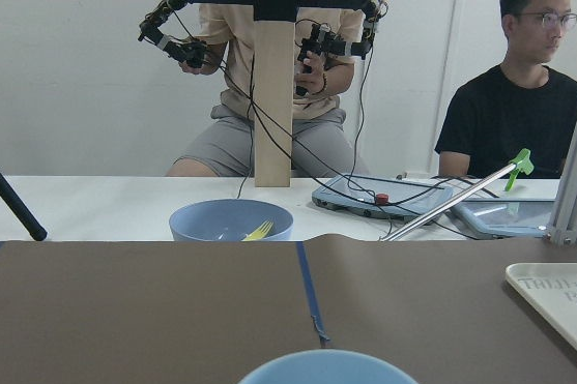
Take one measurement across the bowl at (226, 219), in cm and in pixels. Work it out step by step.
True span: about 19.6 cm
Opposite edges: (169, 219), (292, 219)
Span in the image = 292 - 169 = 123 px
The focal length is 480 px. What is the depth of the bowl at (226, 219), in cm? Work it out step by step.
Distance from the camera = focal length * true span / span in the image = 480 * 19.6 / 123 = 76.5 cm
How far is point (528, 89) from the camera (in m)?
1.540
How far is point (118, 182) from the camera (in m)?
1.236
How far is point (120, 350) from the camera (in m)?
0.439
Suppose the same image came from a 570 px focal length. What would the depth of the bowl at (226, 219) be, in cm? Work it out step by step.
Distance from the camera = focal length * true span / span in the image = 570 * 19.6 / 123 = 90.8 cm
